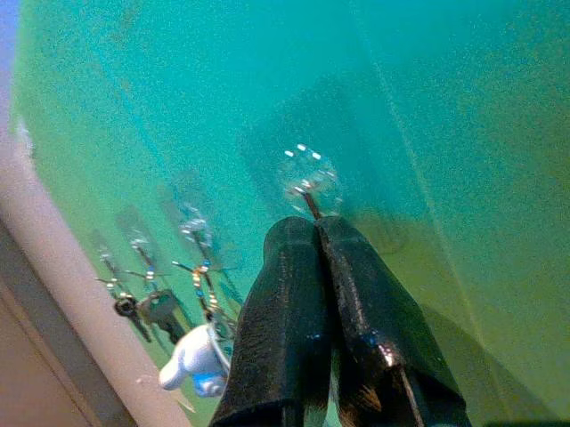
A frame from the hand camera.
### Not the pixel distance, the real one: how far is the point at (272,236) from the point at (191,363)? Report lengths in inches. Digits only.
4.7

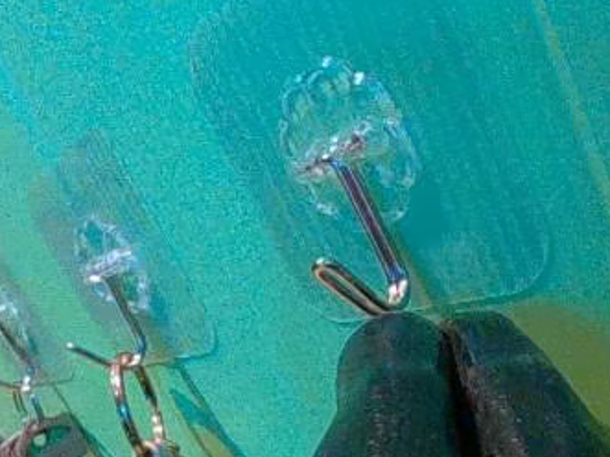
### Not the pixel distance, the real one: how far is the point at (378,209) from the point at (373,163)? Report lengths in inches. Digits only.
0.3

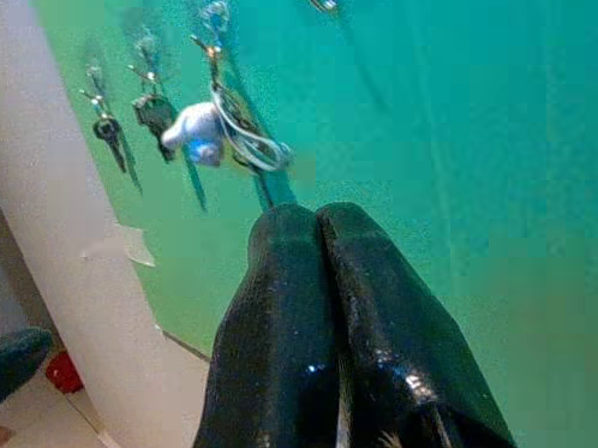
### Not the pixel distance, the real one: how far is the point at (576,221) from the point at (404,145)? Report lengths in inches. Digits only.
2.9

